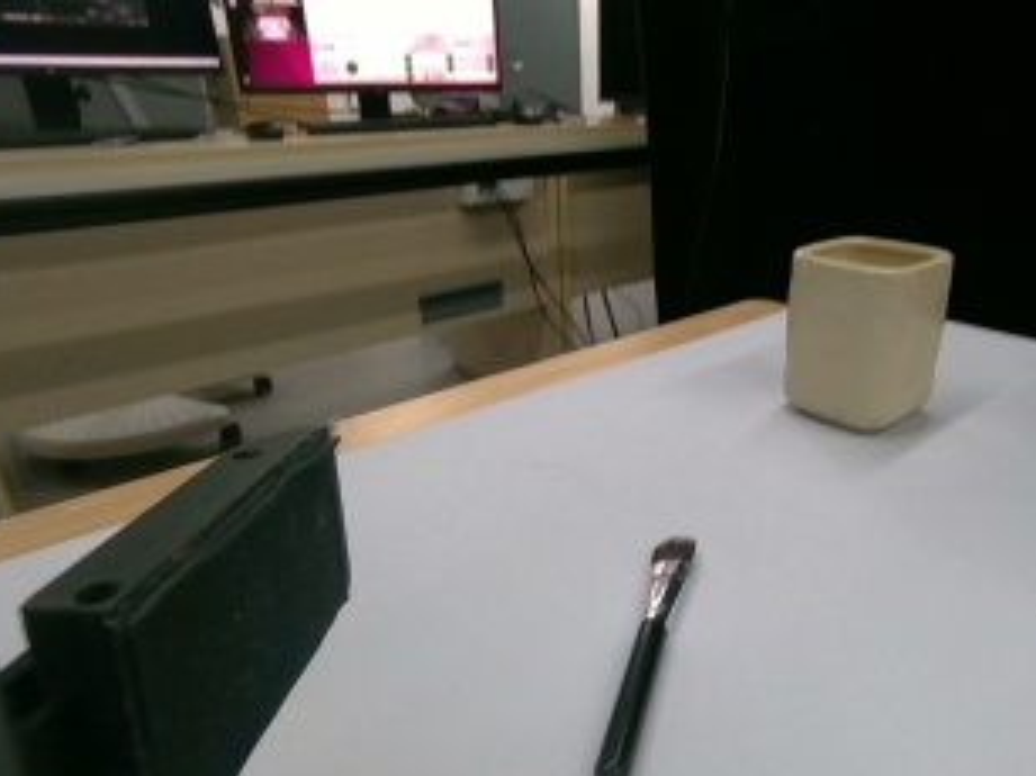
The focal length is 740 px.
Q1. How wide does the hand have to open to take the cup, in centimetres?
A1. Maybe 9.5cm.

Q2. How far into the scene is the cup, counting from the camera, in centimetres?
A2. That's 43.2cm.

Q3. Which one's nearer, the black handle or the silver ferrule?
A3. The black handle, by the look of it.

